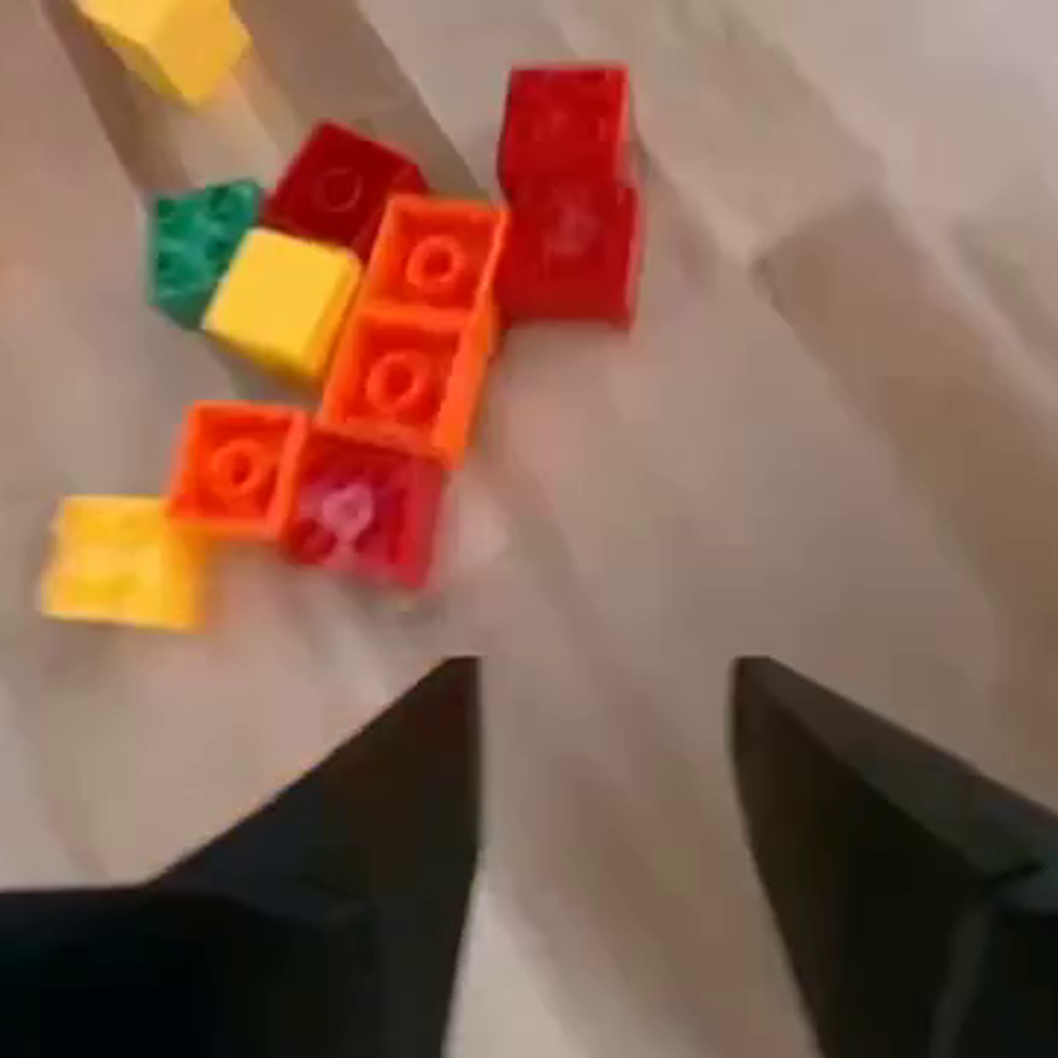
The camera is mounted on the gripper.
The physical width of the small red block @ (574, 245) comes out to 3.3 centimeters.
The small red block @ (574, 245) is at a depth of 23.5 centimeters.
